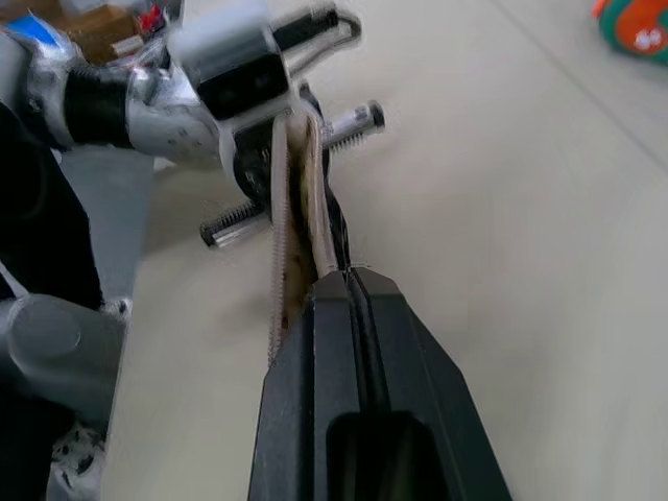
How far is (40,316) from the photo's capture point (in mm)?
380

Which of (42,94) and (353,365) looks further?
(42,94)

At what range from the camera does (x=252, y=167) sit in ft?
0.745

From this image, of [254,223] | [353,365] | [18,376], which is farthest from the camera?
[18,376]

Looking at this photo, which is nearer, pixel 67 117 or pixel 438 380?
pixel 438 380

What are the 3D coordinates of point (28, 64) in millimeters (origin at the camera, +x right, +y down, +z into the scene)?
(-198, -123, 269)

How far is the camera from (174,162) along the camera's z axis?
1.036 feet

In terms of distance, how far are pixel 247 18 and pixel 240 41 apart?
0.011 metres

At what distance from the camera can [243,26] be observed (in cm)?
18.2

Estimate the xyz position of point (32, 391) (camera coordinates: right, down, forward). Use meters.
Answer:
(-0.268, 0.129, 0.370)

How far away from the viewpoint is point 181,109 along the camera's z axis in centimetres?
28.2

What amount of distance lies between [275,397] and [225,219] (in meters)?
0.209

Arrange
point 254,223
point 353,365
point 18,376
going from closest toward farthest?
point 353,365
point 254,223
point 18,376

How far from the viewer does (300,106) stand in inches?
8.32

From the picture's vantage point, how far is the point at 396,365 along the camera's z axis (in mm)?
63

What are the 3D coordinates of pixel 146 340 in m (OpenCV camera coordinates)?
(-0.115, 0.057, 0.260)

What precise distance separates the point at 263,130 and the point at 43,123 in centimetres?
16.9

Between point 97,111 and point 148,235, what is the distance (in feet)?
0.316

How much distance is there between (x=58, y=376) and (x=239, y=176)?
0.976 ft

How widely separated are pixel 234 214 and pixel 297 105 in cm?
8.0

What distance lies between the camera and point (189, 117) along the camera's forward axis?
28.3 cm

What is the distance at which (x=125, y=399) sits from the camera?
238 millimetres

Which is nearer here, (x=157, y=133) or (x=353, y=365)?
(x=353, y=365)
